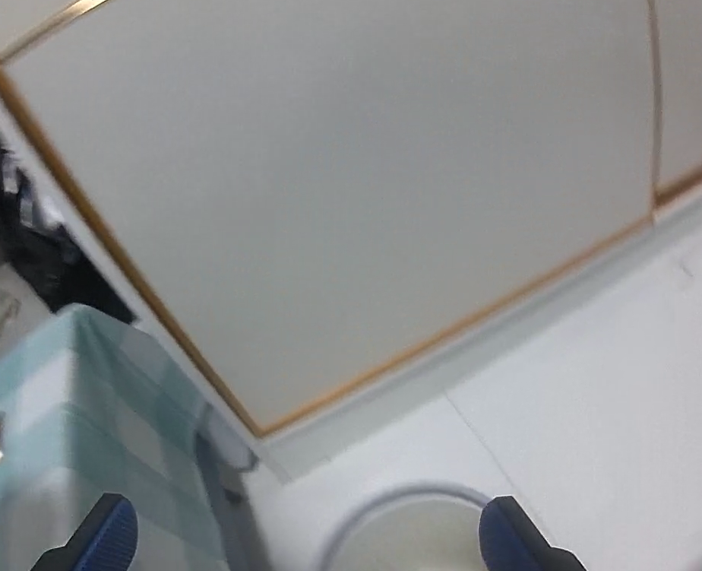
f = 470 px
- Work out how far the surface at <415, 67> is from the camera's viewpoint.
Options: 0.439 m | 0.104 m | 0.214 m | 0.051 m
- 0.439 m
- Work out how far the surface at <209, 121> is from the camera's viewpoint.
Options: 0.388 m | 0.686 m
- 0.388 m
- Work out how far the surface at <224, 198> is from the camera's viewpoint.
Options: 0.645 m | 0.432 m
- 0.432 m
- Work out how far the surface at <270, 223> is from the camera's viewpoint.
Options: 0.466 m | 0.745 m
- 0.466 m
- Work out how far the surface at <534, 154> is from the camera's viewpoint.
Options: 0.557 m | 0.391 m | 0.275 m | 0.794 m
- 0.557 m
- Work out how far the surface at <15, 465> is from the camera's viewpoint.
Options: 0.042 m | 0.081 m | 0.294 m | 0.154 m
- 0.294 m
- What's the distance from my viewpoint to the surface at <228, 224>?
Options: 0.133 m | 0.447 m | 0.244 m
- 0.447 m
